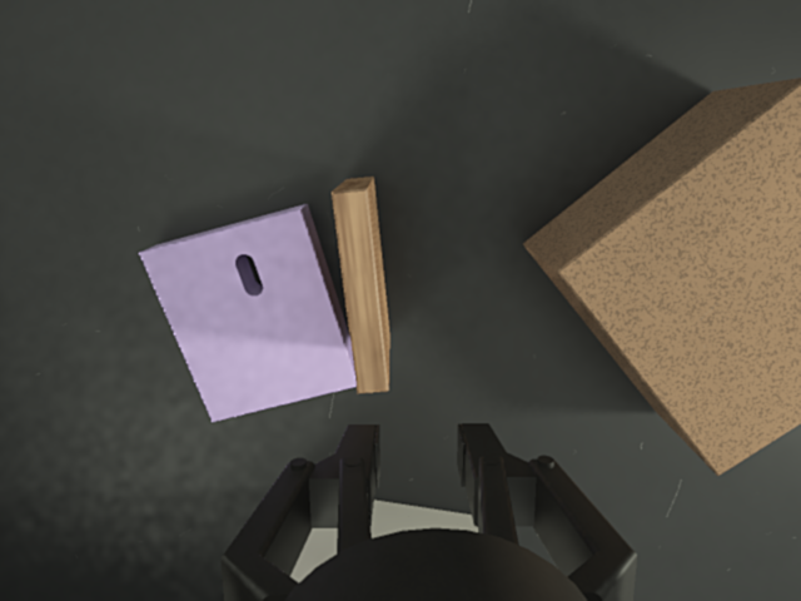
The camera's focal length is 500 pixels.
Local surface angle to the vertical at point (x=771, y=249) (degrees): 90°
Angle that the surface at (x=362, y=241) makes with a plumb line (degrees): 90°
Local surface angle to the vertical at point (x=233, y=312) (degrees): 90°
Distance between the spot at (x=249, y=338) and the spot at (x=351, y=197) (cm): 9.7 cm
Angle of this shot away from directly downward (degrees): 18°
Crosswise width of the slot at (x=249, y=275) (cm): 0.9 cm
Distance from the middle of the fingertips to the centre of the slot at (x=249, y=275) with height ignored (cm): 8.3 cm
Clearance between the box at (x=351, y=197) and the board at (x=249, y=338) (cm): 0.8 cm
